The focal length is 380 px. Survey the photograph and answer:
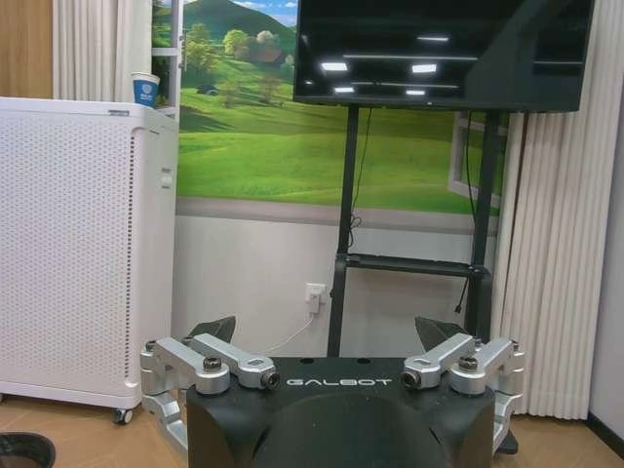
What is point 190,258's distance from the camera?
1708 mm

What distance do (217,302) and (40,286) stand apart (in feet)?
2.23

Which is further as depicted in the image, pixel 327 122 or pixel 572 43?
pixel 327 122

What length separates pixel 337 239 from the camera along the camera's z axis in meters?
1.63

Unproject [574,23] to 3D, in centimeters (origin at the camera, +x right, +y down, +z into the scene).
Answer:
(85.9, -68.5, 121.2)

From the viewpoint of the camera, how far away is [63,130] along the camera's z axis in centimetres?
119.5

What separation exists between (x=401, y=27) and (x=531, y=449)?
1.51m

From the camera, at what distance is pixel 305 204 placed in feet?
5.34

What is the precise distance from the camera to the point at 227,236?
1.68 m

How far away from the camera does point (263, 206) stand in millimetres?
1648

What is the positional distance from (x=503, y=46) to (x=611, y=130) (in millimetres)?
508

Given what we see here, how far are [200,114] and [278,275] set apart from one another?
77.1 cm

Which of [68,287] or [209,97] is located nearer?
[68,287]

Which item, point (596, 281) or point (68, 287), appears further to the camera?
point (596, 281)

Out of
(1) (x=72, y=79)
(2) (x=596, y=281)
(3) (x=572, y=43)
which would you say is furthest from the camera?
(1) (x=72, y=79)

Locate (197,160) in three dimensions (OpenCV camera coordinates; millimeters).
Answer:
(-473, -335, 1657)

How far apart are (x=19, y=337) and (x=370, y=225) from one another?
1.34m

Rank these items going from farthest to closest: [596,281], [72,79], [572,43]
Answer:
[72,79]
[596,281]
[572,43]

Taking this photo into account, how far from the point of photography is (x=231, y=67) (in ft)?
5.26

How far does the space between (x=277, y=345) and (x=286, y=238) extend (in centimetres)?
48.4

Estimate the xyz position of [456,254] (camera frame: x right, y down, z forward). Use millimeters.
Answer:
(626, 73, 1586)

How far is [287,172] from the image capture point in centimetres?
162.2

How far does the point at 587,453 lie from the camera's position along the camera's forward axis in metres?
1.30
